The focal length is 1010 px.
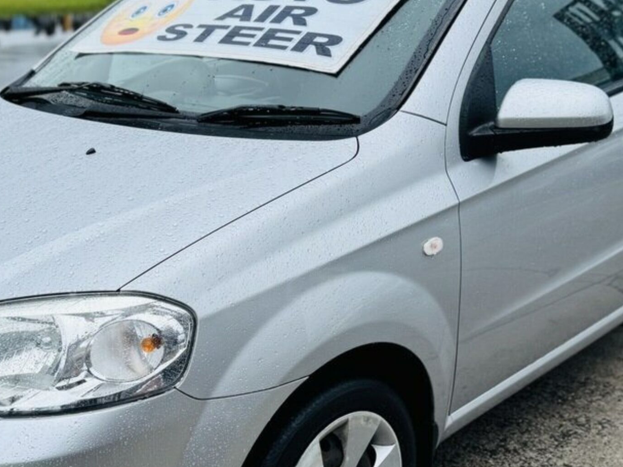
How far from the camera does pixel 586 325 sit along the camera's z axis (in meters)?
3.32

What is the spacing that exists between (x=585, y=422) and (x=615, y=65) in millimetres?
1222

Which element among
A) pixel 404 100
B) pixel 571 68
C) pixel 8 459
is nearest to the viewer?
pixel 8 459

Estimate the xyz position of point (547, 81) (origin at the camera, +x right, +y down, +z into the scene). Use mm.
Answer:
(590, -383, 2589)

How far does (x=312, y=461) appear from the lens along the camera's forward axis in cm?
221

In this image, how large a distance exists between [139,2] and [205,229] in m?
1.57

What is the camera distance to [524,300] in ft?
9.41

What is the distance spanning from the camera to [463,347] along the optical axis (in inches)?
104

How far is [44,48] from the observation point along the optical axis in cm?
1280

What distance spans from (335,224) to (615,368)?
2.21 metres

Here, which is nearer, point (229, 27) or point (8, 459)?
point (8, 459)

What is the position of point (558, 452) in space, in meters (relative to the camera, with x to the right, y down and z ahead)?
(0.80, 0.72, 3.36)

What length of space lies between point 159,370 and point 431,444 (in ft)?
3.37

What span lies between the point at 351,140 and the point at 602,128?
69 cm

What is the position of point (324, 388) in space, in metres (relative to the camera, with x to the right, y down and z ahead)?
(0.03, 0.34, 2.22)

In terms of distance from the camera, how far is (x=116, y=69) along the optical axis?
306 centimetres

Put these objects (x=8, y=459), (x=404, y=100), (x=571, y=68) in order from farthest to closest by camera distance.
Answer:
(x=571, y=68) > (x=404, y=100) > (x=8, y=459)

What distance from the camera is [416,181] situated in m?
2.44

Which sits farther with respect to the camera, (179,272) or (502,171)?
(502,171)

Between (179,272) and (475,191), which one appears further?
(475,191)

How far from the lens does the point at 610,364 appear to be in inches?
160

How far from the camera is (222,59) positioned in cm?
285

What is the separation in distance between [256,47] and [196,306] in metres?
1.12
